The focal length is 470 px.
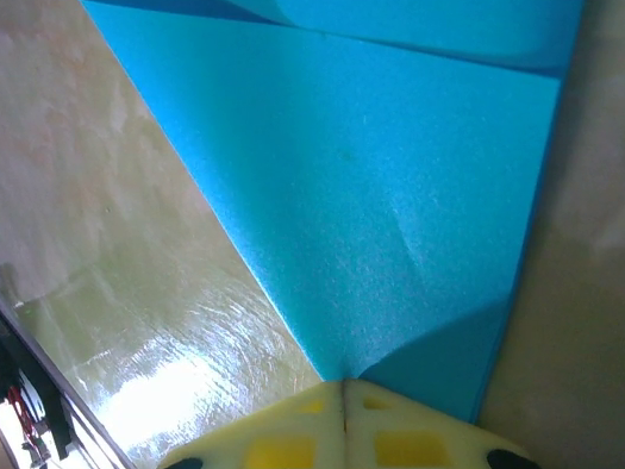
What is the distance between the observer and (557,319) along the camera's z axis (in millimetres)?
59

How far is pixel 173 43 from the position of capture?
0.09 metres

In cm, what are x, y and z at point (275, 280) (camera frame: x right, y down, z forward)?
(-0.7, 0.9, 9.4)

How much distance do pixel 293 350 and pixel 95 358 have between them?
6.18 inches

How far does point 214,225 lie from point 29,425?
1.120 ft

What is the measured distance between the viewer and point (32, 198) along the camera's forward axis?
8.33 inches

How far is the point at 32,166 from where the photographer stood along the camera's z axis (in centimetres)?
19.6

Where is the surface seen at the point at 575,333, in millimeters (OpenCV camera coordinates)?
(34, 13, 58)

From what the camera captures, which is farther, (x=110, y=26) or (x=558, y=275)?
(x=110, y=26)

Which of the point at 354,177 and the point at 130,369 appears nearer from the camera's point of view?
the point at 354,177

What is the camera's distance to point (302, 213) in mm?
81

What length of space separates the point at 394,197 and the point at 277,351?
0.06 meters

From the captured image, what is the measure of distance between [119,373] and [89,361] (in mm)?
39

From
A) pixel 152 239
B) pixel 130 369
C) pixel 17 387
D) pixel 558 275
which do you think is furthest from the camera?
pixel 17 387

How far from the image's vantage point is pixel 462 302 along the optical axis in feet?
0.21

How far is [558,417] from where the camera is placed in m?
0.06

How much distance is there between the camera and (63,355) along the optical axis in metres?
0.27

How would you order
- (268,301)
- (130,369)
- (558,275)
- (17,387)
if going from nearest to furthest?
(558,275)
(268,301)
(130,369)
(17,387)

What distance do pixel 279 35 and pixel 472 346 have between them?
0.180 feet

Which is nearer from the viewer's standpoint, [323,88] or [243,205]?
[323,88]

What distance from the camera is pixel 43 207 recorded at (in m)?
0.20

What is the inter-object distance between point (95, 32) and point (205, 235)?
0.201ft

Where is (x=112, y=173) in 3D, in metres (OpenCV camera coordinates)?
(-0.060, -0.019, 0.142)
